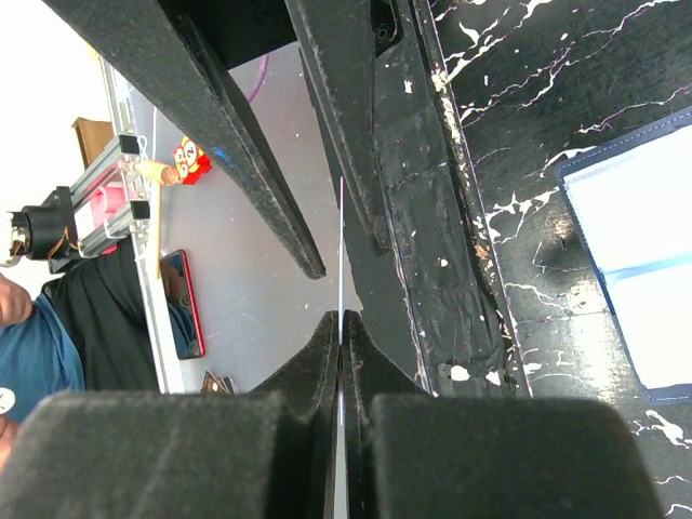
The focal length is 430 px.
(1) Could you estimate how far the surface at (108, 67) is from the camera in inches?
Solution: 28.9 in.
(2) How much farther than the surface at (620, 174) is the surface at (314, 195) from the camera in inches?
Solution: 7.4 in.
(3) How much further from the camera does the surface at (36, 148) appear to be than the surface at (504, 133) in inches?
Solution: 62.6 in.
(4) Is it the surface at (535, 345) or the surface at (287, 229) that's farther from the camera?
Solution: The surface at (535, 345).
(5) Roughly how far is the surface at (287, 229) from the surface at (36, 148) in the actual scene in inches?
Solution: 91.0 in.
